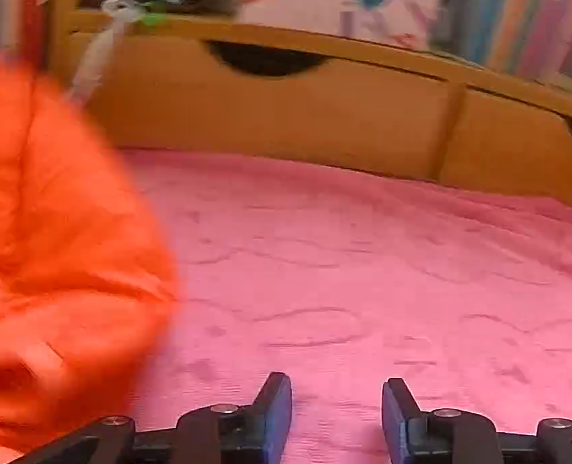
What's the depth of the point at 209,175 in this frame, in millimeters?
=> The camera is 293 millimeters from the point at 209,175.
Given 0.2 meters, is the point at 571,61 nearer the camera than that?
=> no
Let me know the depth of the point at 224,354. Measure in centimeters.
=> About 18.4 centimeters.
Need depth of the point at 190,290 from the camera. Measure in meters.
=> Somewhere near 0.210 meters.
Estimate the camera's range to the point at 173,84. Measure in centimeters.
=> It's roughly 27.8 centimeters from the lens.
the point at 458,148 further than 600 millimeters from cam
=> no
